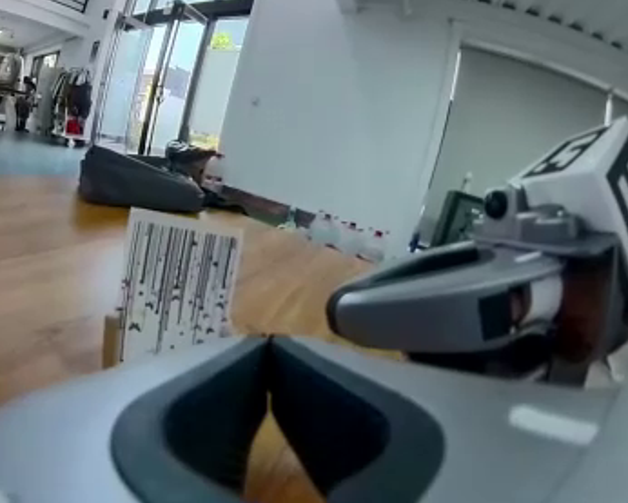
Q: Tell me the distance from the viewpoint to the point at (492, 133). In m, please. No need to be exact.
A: Approximately 2.38 meters
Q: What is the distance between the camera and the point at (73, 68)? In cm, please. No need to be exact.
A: Approximately 342 centimeters
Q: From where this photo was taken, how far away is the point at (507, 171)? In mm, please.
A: Approximately 2436 millimeters
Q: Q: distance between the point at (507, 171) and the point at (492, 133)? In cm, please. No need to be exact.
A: Approximately 39 centimeters
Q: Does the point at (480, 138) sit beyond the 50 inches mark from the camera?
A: Yes
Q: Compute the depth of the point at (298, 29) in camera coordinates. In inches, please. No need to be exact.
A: Approximately 94 inches
